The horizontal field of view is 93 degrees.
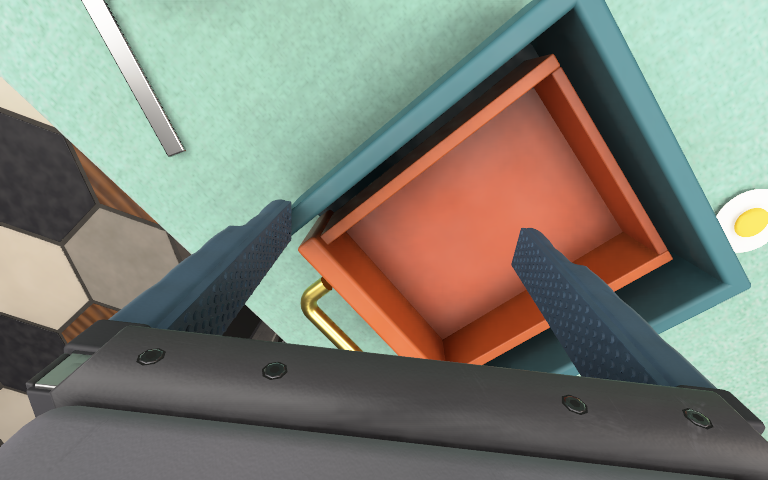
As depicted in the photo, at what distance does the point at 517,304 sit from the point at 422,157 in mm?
147

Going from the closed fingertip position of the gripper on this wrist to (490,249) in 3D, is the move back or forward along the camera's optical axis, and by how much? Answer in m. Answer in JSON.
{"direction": "forward", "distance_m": 0.073}

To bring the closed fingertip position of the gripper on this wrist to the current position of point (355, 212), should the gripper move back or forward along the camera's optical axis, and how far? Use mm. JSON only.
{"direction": "forward", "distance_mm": 22}

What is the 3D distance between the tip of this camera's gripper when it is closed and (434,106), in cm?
7.0

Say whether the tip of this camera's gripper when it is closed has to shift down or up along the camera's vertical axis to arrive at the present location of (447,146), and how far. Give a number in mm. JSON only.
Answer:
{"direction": "up", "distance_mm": 51}

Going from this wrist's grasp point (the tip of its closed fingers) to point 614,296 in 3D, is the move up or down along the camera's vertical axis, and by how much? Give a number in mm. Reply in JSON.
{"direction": "down", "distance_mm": 25}

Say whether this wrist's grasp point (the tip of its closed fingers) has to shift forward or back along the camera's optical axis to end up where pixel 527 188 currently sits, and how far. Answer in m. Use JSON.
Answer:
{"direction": "forward", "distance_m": 0.053}

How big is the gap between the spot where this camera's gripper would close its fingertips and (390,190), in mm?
32

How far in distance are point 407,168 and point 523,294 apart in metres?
0.149

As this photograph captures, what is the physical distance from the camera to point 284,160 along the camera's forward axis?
0.930 feet

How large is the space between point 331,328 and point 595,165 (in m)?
0.210

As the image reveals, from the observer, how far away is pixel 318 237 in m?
0.236

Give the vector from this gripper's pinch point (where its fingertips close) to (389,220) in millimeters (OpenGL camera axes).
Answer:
(-7, 11, -68)

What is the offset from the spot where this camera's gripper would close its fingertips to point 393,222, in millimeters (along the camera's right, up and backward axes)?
(-4, 10, -68)

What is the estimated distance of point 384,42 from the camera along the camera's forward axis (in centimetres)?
24.9

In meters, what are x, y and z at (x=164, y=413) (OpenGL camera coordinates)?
(-0.037, -0.029, -0.061)

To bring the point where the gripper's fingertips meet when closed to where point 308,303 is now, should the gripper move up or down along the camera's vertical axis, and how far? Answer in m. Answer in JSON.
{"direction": "down", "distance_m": 0.049}

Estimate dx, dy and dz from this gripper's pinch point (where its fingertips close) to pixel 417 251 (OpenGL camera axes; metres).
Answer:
(0.015, -0.013, -0.076)

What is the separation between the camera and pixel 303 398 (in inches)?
2.56

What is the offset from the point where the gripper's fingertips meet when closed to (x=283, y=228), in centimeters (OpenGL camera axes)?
(-6.4, 0.2, 1.7)
